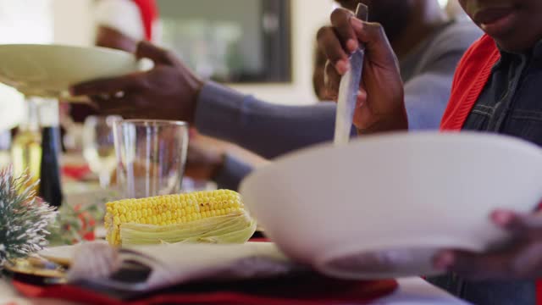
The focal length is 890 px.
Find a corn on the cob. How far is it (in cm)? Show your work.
Location: (178, 219)
Opposite edges: (105, 222), (247, 213)
Span in the image = √((247 − 105)² + (222 − 213)²) = 142 px
Real span ≈ 16.3 cm
Distance from the camera = focal length × real span / span in the image = 890 × 16.3 / 142 = 102.2 cm
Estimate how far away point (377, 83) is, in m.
1.183
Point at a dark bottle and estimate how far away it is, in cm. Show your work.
Location: (50, 154)
Opposite edges: (49, 101), (52, 205)
Span in the image = √((52 − 49)² + (205 − 101)²) = 104 px
Real span ≈ 17.2 cm
Distance from the camera = focal length × real span / span in the image = 890 × 17.2 / 104 = 147.2 cm
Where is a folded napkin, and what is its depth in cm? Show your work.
Location: (176, 263)
Opposite edges: (71, 267), (306, 267)
Span in the image = 306 − 71 = 235 px
Real span ≈ 20.3 cm
Distance from the camera = focal length × real span / span in the image = 890 × 20.3 / 235 = 76.9 cm
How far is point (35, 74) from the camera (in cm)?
126.5
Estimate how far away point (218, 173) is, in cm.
186.3
